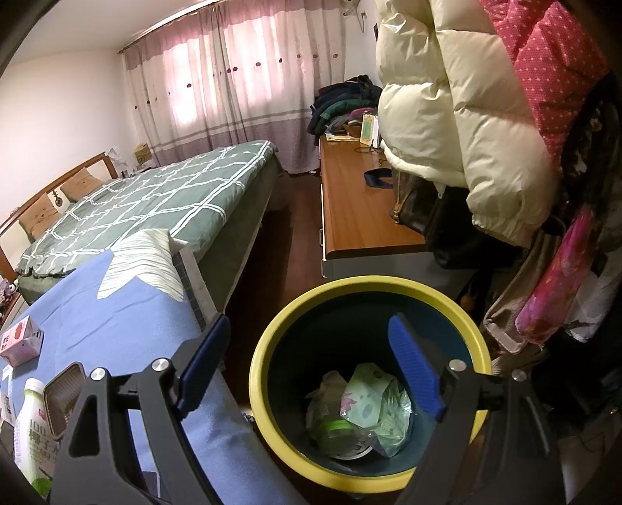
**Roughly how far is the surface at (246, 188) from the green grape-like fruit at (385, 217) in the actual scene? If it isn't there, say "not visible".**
not visible

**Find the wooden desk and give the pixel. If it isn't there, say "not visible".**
(357, 206)

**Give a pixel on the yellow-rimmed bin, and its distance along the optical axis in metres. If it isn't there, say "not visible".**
(388, 287), 0.271 m

